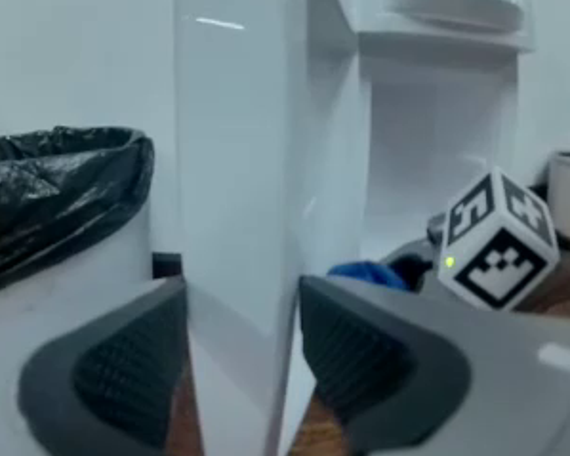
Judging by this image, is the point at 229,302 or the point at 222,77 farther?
the point at 229,302

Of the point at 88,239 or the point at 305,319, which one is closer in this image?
the point at 305,319

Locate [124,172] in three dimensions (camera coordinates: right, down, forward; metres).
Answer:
(-0.110, -0.034, 0.176)

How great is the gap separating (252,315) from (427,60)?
1.262 ft

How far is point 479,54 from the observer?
31.8 centimetres

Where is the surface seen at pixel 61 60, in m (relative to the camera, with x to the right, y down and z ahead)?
(-0.314, -0.223, 0.279)

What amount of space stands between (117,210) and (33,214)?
0.188 ft

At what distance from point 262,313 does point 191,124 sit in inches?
2.58

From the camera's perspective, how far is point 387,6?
256 mm

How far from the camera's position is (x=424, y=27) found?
27.0 centimetres

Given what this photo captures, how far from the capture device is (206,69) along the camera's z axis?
0.071 metres

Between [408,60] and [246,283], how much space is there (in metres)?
0.363

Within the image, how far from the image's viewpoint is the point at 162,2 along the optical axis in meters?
0.268

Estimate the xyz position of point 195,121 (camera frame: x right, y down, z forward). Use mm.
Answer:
(-26, -31, 77)

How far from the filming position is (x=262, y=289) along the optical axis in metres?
0.095

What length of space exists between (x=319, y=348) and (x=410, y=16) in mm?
343

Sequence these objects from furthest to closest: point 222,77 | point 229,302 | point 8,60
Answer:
point 8,60 > point 229,302 > point 222,77

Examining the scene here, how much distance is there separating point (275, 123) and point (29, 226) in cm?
16.2

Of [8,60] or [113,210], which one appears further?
[8,60]

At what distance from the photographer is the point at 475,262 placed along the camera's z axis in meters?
0.186

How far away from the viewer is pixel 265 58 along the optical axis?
68 millimetres

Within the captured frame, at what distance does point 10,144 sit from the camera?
237 mm

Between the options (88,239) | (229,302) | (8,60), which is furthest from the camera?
(8,60)
